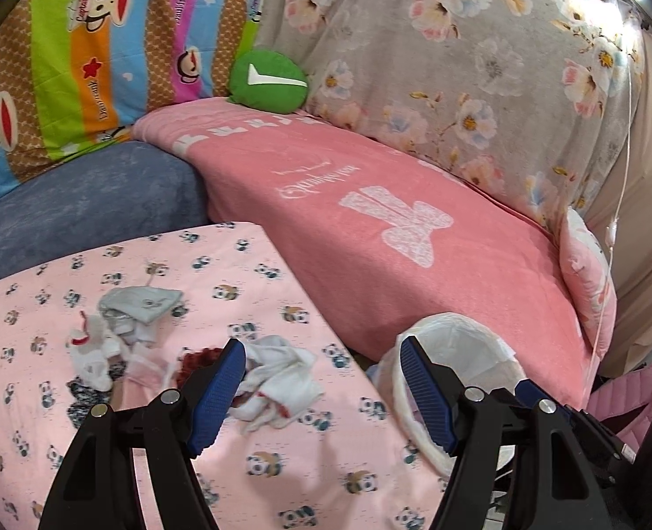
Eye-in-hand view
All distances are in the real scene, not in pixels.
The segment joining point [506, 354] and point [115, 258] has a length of 64.3cm.
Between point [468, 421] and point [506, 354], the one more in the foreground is point [468, 421].
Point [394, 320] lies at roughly 46.4cm from the camera.
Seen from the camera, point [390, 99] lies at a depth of 86.6cm.
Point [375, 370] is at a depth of 38.0cm.
